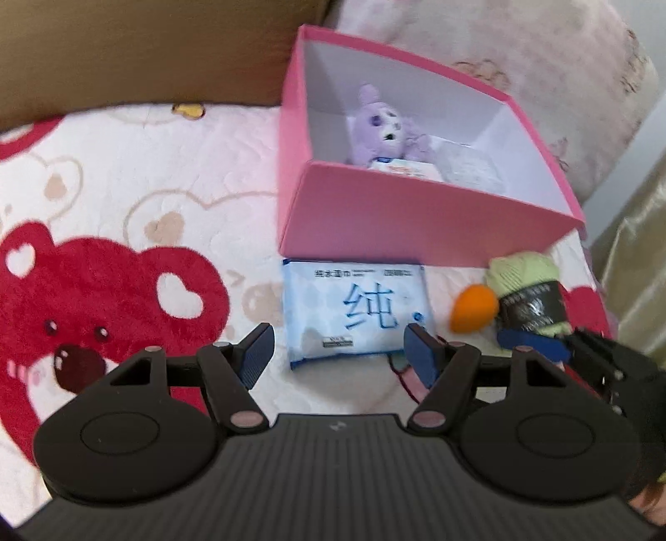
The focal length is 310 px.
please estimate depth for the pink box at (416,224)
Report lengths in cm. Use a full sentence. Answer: In camera coordinates, the pink box at (416,224) has a depth of 21.3 cm.
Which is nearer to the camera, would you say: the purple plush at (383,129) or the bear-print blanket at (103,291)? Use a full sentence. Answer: For the purple plush at (383,129) versus the bear-print blanket at (103,291), closer to the camera is the bear-print blanket.
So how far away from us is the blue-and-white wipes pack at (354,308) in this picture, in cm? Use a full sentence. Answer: The blue-and-white wipes pack at (354,308) appears at a camera distance of 23.0 cm.
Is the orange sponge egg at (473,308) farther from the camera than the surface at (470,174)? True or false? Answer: false
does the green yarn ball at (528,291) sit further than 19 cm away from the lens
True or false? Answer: true
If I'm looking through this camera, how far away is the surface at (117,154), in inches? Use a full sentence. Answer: The surface at (117,154) lies at roughly 9.3 in from the camera.
